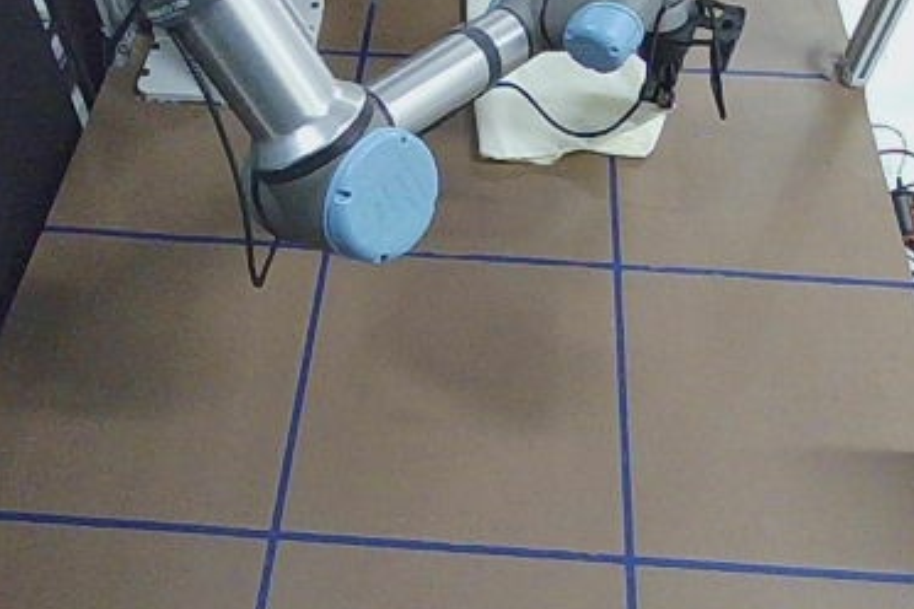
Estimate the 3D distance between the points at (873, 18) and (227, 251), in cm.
99.5
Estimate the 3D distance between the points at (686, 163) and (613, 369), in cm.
38.0
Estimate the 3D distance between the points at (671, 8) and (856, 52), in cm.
49.5
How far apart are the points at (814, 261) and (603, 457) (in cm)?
42.9
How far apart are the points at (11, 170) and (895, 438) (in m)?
1.213
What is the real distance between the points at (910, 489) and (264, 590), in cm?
74.5
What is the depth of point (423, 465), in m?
1.062
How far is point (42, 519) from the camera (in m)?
1.029
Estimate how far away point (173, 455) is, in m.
1.072
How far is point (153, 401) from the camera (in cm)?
111.5
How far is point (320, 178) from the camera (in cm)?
73.7
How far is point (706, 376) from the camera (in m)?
1.139
